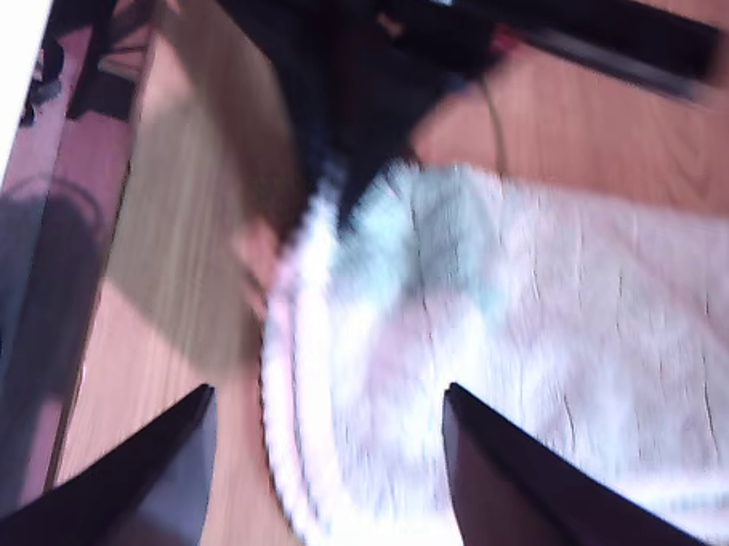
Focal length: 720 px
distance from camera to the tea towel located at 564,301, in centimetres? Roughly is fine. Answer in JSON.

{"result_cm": 29}

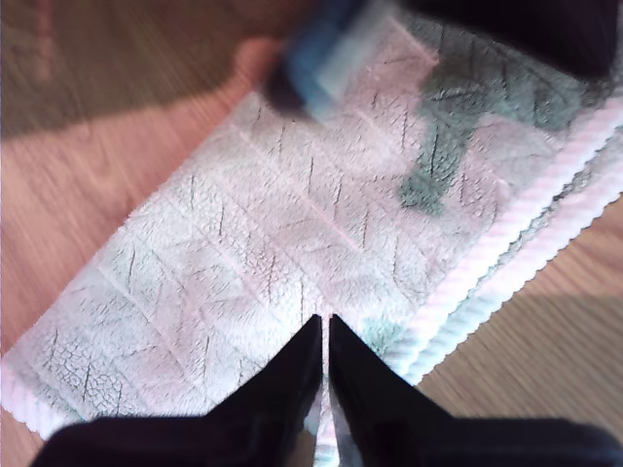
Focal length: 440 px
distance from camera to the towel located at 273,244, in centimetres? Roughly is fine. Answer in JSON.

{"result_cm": 19}

